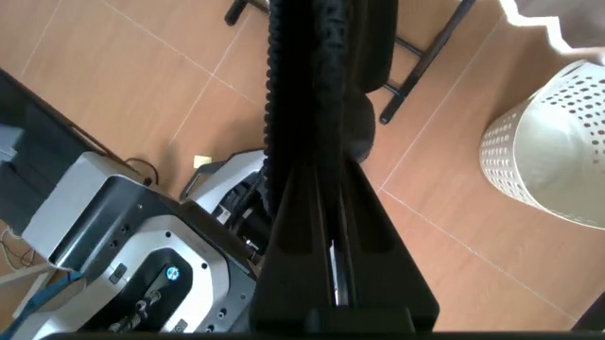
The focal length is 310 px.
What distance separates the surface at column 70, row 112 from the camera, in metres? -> Roughly 1.349 m from the viewpoint.
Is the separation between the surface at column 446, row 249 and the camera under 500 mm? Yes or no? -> no
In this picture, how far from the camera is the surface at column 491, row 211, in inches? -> Its depth is about 43.3 in.
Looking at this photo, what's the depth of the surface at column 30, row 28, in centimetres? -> Estimated at 137.7 cm.
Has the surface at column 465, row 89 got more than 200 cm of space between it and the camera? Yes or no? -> no
